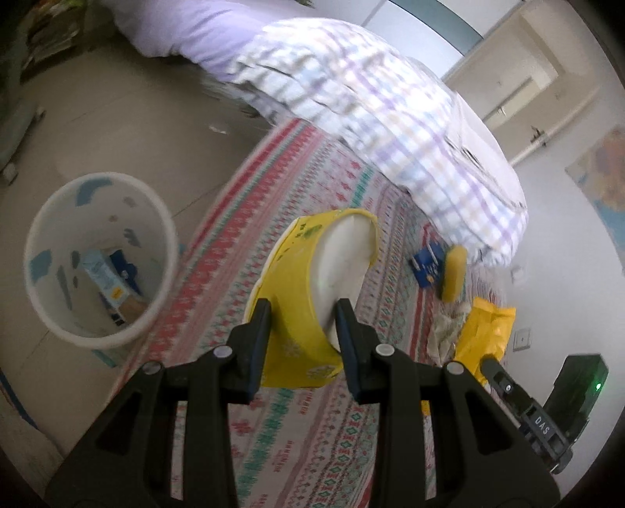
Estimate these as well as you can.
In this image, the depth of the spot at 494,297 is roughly 488 millimetres.
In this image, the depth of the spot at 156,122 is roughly 602 millimetres.
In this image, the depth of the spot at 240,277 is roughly 223 millimetres.
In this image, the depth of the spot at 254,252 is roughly 241 millimetres.
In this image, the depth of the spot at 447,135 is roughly 327 millimetres.
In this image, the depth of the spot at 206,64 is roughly 472 millimetres.
